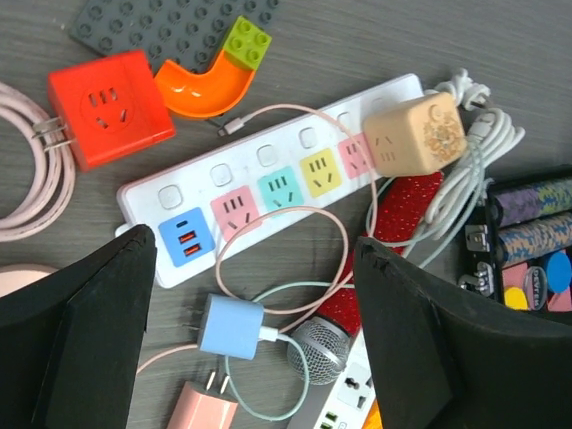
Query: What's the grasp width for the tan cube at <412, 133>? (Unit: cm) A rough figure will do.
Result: 8 cm
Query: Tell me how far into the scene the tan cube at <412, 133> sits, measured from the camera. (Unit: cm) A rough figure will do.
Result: 34 cm
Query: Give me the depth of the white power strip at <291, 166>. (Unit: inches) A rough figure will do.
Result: 14 in
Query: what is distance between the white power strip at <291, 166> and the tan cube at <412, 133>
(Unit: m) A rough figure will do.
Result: 0.10 m
